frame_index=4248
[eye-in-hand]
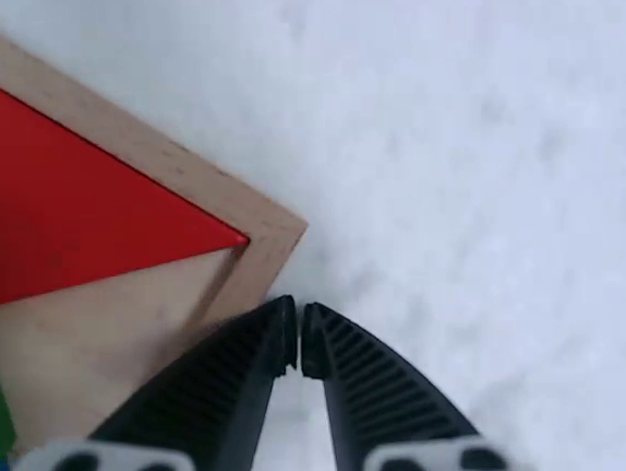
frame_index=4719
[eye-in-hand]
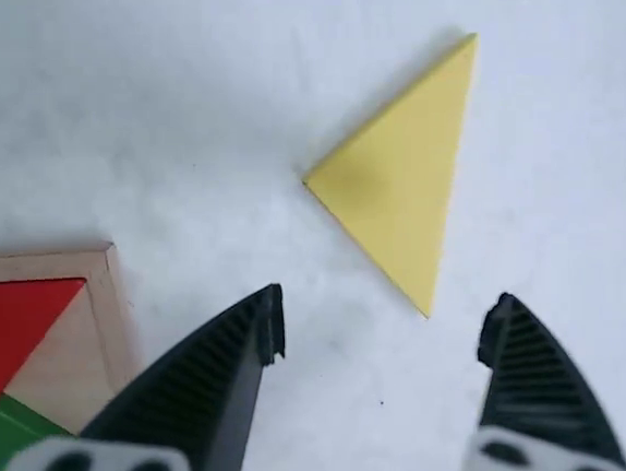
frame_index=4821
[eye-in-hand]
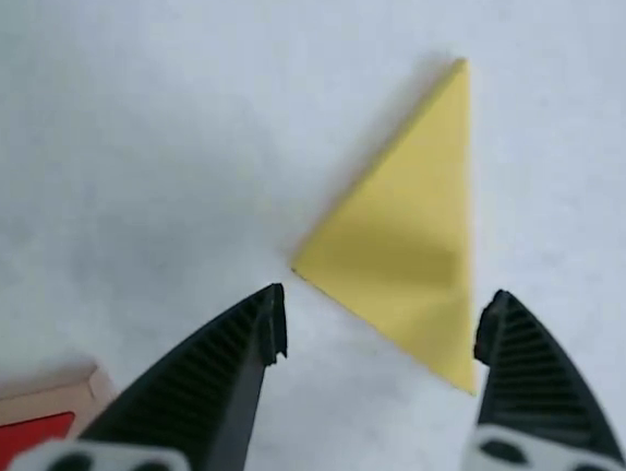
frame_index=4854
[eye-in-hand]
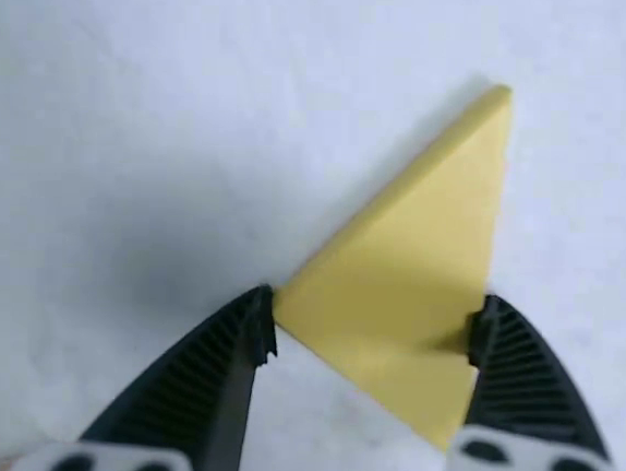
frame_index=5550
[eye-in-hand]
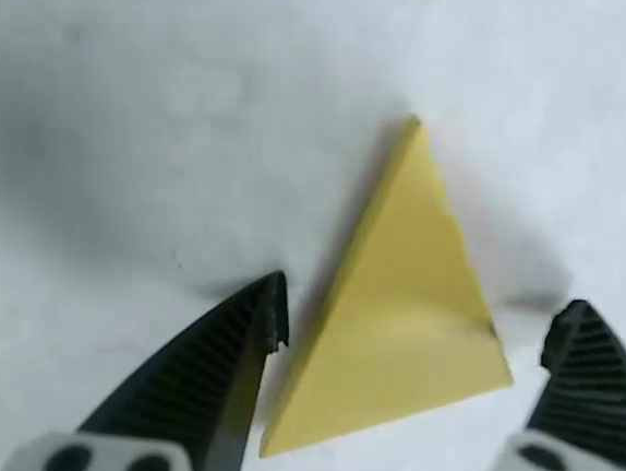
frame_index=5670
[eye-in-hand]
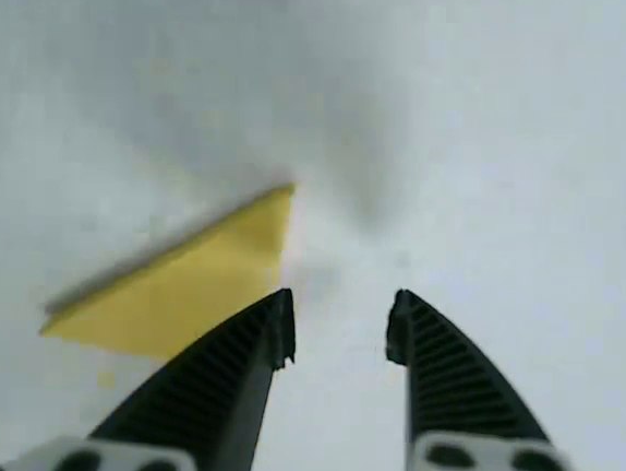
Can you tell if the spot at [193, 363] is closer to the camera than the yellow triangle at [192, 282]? Yep
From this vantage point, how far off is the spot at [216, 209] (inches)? 6.2
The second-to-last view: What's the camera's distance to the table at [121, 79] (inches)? 4.3
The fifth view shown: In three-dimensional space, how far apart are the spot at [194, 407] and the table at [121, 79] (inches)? 2.8
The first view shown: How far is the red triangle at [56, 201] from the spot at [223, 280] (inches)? 1.7
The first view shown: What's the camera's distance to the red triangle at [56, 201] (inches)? 4.6
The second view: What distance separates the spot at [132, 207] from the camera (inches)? 6.9
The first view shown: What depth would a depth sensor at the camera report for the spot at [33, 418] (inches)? 4.9
